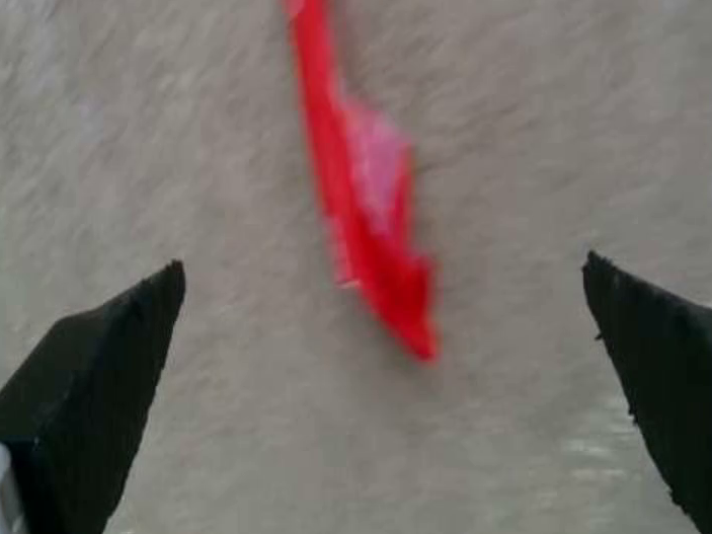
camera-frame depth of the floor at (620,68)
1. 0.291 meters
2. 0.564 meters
1
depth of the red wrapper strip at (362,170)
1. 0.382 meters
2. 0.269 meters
2
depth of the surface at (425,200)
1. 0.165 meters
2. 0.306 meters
2
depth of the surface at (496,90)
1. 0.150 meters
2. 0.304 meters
2
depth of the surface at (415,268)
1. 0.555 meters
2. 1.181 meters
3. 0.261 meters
3
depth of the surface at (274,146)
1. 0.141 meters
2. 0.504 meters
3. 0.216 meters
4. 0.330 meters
4
